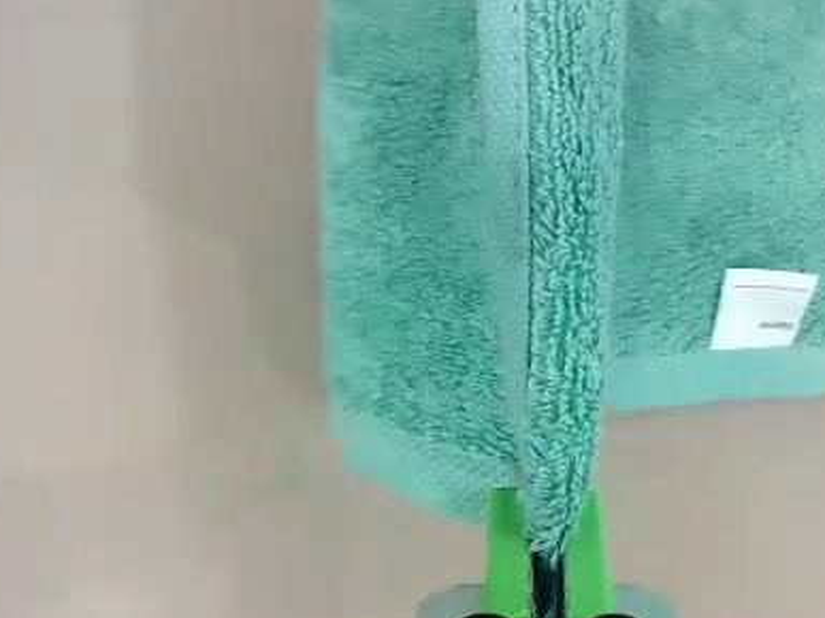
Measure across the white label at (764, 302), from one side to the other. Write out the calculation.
Physical size ≈ 2.6 cm
Edge pixels: (761, 347), (767, 270)
Size in pixels = √((767 − 761)² + (347 − 270)²) = 77 px
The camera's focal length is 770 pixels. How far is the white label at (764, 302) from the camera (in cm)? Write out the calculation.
Distance = focal length × physical size ÷ size in pixels = 770 × 2.6 ÷ 77 = 26.0 cm
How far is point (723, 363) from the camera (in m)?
0.26
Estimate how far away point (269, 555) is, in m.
0.24
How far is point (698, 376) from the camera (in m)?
0.26
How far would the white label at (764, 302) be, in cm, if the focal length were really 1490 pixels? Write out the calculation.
Distance = focal length × physical size ÷ size in pixels = 1490 × 2.6 ÷ 77 = 50.3 cm
